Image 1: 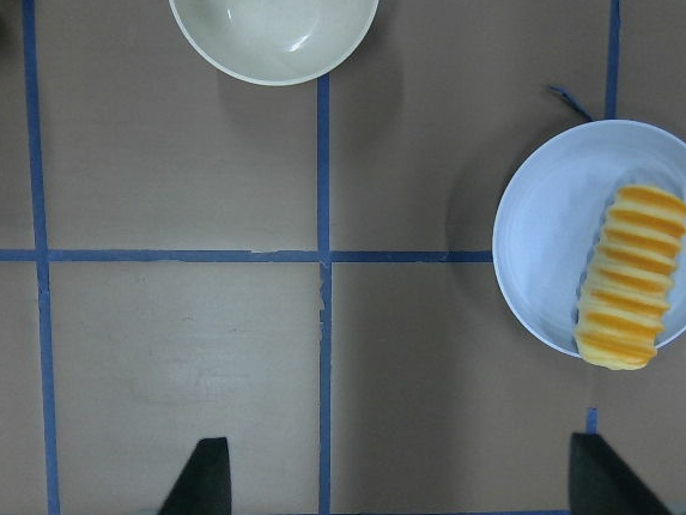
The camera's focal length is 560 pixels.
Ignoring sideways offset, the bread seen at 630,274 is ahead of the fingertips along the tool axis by 280 millimetres.
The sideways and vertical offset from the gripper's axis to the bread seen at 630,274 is 203 millimetres right and 5 millimetres up.
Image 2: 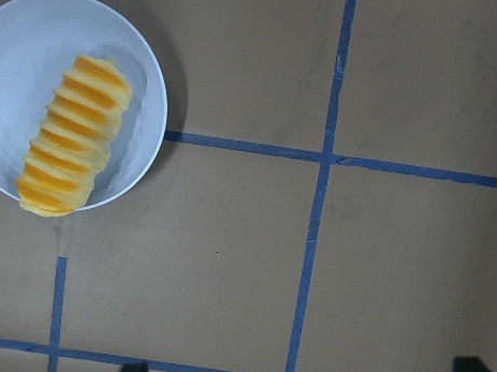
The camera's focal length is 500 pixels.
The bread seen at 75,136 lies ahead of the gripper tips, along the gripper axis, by 286 millimetres.
